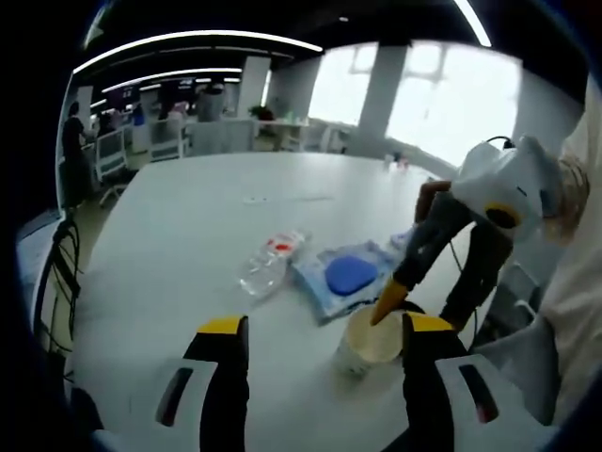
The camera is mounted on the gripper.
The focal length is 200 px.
Operator: I'm trying to tell which is farther from the camera, the spot at pixel 450,165 or the spot at pixel 486,267.
(1) the spot at pixel 486,267 (2) the spot at pixel 450,165
Robot: (2)
Operator: Depth-wise, the spot at pixel 418,87 or the spot at pixel 445,87: which comes first?
(1) the spot at pixel 445,87 (2) the spot at pixel 418,87
Robot: (1)
Operator: What's the camera's distance to the spot at pixel 213,165?
(1) 15 inches (2) 20 inches (3) 41 inches (4) 29 inches
Robot: (4)
Operator: Which sits in front relative to the camera, the spot at pixel 170,276 or the spot at pixel 175,242?
(1) the spot at pixel 175,242 (2) the spot at pixel 170,276
Robot: (2)
